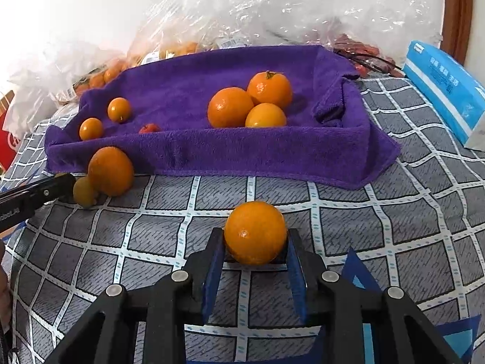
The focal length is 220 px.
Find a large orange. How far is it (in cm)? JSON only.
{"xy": [255, 229], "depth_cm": 10.5}
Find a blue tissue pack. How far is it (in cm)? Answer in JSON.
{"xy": [423, 66], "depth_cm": 19.3}
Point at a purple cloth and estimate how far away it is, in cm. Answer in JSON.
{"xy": [329, 142], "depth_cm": 13.6}
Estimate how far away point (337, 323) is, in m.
0.053
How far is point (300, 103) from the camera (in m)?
0.219
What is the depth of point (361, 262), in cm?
10.8
